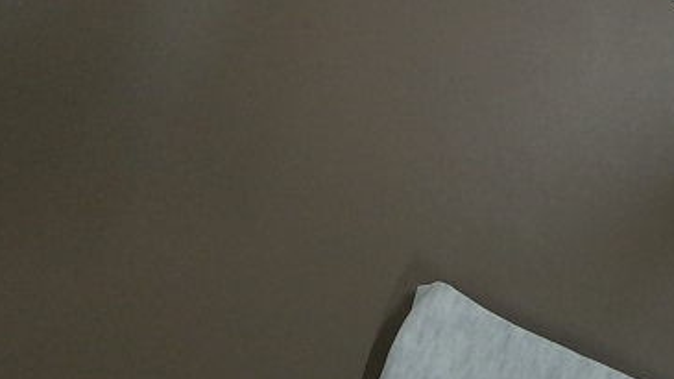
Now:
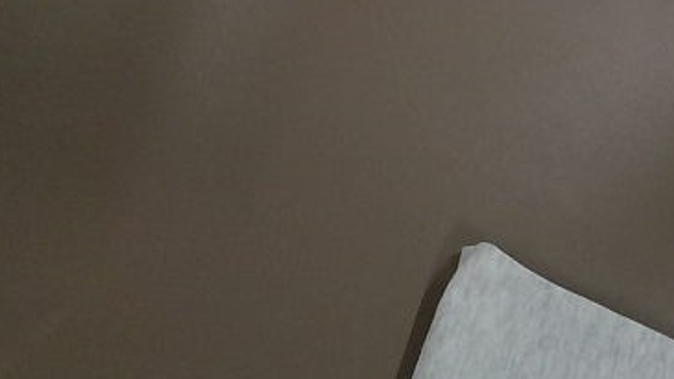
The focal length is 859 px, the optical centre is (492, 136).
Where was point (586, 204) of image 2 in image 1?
[549, 237]
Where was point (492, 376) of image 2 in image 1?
out of view
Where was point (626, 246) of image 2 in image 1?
[592, 281]
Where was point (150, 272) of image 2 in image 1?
[74, 323]
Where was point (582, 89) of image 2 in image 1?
[546, 115]
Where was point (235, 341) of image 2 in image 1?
out of view
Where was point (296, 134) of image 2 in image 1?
[237, 168]
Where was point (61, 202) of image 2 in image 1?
out of view
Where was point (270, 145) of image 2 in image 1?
[209, 181]
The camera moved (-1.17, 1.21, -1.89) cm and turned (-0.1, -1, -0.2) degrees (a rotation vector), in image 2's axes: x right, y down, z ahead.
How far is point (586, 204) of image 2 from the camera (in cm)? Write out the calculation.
In image 1: (549, 237)
Lens distortion: small
Without the rotation = (549, 237) rotated by (0.1, 1, 0.2) degrees = (564, 236)
Parallax in y = 236 - 204 = 32 px
Pixels from centre = 236 - 136 = 100 px
Depth = (focal length * move down - pixels from centre * move ahead) / parallax = (859 * 1.21 - 100 * (-1.89)) / 32 = (1039.39 - (-189)) / 32 = 1228.39 / 32 = 38.4 cm
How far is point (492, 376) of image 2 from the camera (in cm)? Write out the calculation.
In image 1: out of view, so can't triangulate
Depth by eye ~ 33.6 cm
